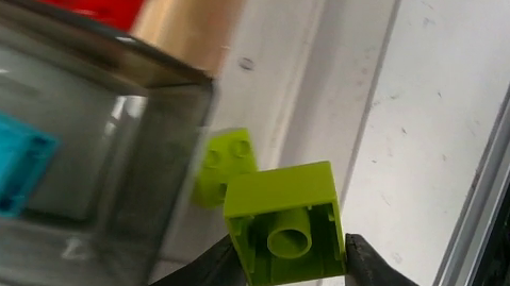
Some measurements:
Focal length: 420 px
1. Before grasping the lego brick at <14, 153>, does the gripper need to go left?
Yes
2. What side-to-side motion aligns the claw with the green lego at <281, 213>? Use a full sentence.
Lining my fingers up with the green lego at <281, 213> takes a sideways move of 0.3 cm left.
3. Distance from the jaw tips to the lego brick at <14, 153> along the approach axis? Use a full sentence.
In the gripper's forward direction, the gap from the tips to the lego brick at <14, 153> measures 0.6 cm.
